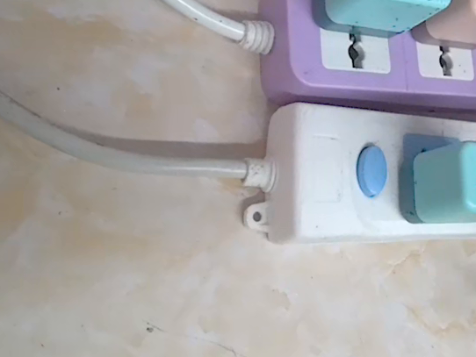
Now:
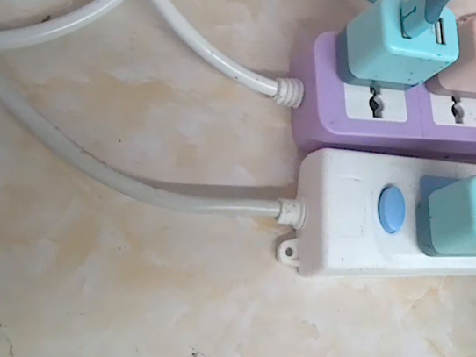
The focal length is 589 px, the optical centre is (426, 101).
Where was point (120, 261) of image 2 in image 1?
[61, 227]
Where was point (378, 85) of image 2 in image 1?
[359, 31]
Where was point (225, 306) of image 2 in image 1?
[184, 275]
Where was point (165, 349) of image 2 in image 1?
[116, 324]
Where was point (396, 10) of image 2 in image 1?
out of view
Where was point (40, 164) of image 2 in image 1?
out of view
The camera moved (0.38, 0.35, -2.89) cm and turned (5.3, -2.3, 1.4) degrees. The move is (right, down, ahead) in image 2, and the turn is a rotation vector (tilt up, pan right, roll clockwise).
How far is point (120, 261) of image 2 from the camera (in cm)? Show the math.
Same point in image 1: (61, 227)
Lens distortion: small, but non-square pixels can throw off triangulation
Estimated depth ~ 23.3 cm
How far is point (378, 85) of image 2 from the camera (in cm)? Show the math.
Same point in image 1: (359, 31)
Lens distortion: small, but non-square pixels can throw off triangulation
Estimated depth ~ 28.7 cm
